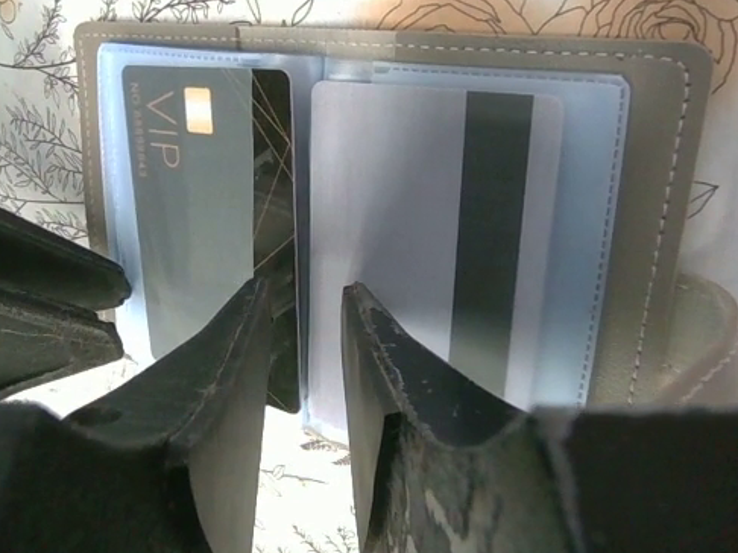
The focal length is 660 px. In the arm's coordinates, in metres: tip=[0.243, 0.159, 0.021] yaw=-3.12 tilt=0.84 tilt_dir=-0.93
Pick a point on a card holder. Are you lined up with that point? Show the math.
Card holder: at (661, 224)
Where the gripper would land if lowered straight down: (331, 282)
Offset right in the picture ~ 0.069 m
Offset up in the picture ~ 0.023 m
Picture right, in the arm's axes = (cos(yaw), sin(yaw)) = (cos(-3.12), sin(-3.12)) = (-1.000, -0.022)
Picture up, in the arm's axes = (-sin(yaw), cos(yaw)) = (0.022, -1.000)
Move = offset right * picture right + offset up * picture up = 0.069 * (-1.000, -0.022) + 0.023 * (0.022, -1.000) = (-0.068, -0.025) m
Goal = tip + move = (0.243, 0.159) + (-0.068, -0.025) = (0.175, 0.134) m
Length of the move = sqrt((-0.068)**2 + (-0.025)**2) = 0.072 m
Lined up (within 0.02 m)? 0.072 >= 0.02, so no
